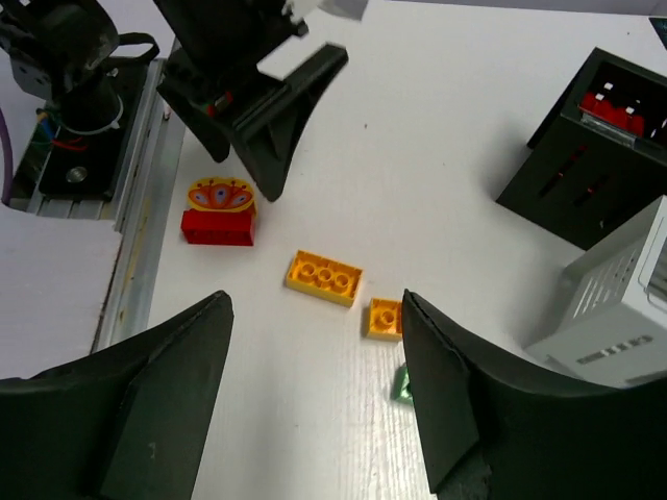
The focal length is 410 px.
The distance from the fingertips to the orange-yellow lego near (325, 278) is 9.1 in.
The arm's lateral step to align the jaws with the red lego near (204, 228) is 4.4 in left.
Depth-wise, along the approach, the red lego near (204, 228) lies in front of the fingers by 6.8 in.
